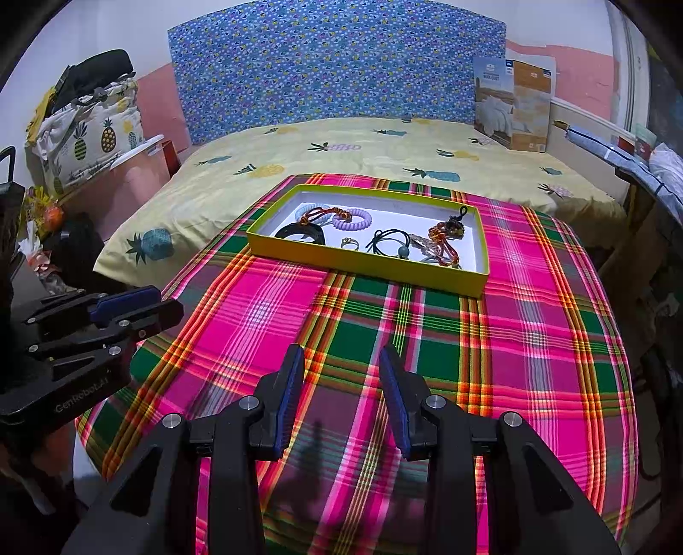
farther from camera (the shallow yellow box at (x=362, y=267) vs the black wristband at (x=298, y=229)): The black wristband.
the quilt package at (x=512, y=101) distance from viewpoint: 83.5 cm.
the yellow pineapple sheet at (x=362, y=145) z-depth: 91.6 cm.
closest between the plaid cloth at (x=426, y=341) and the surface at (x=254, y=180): The plaid cloth at (x=426, y=341).
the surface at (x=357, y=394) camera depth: 19.0 cm.
